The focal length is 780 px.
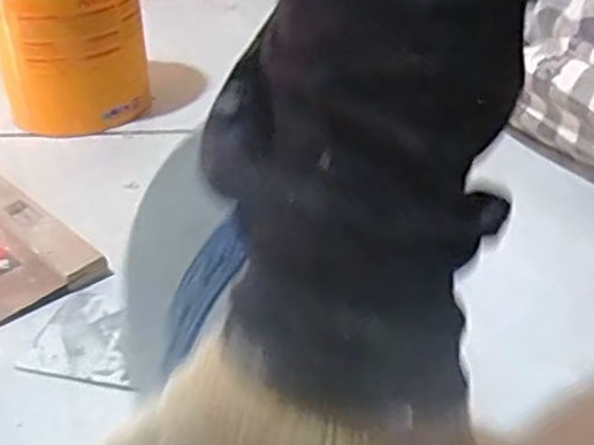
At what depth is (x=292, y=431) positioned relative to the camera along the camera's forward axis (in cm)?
22.8

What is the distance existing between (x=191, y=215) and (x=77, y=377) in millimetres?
192

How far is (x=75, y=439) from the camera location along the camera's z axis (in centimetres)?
41.4

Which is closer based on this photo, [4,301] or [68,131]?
[4,301]

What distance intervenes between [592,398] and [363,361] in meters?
0.239

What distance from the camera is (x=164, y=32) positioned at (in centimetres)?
98.8

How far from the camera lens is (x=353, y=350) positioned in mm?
239

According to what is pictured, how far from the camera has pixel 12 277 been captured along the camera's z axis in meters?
0.536

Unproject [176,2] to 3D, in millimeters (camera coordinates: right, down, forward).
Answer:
(-177, -324, 1120)

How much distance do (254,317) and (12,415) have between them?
0.252 metres

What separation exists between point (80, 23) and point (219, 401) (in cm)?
54.4

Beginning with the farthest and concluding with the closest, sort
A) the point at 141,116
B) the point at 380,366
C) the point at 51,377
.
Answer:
1. the point at 141,116
2. the point at 51,377
3. the point at 380,366

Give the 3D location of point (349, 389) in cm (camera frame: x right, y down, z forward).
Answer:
(1.5, 5.0, 23.5)

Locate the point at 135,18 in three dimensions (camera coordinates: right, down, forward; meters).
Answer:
(-0.156, -0.196, 0.729)

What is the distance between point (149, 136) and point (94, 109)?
0.060 meters

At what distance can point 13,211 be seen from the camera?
596mm

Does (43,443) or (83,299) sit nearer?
(43,443)

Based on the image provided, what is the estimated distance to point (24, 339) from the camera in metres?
0.483

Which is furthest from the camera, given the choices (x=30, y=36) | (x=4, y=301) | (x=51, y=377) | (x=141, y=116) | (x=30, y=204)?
(x=141, y=116)

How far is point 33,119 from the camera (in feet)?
2.400

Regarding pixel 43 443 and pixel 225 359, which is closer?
pixel 225 359

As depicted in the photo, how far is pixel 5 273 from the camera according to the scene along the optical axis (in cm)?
54.1

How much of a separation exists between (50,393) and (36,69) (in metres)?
0.370
